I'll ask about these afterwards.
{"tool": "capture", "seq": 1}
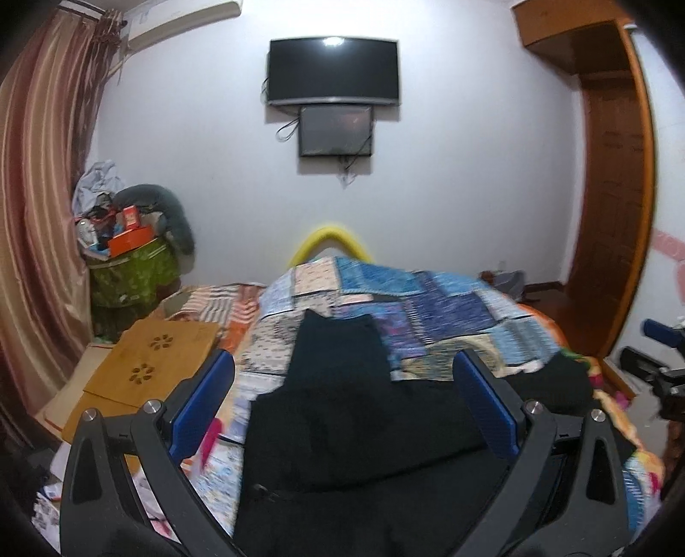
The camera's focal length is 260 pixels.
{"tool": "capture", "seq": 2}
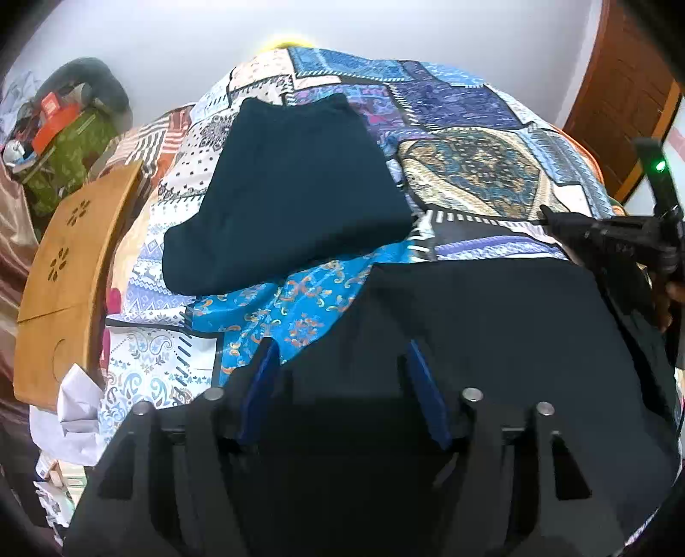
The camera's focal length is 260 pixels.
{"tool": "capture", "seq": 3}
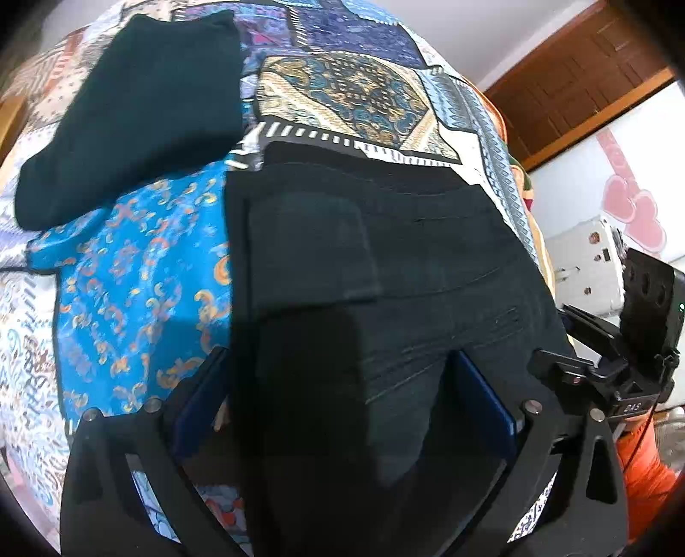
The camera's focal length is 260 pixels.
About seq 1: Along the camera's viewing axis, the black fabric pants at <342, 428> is 34 centimetres out.
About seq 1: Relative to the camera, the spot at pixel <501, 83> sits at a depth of 118 centimetres.
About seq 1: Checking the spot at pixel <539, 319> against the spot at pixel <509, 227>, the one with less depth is the spot at pixel <539, 319>.
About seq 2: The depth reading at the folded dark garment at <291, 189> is 26 centimetres.
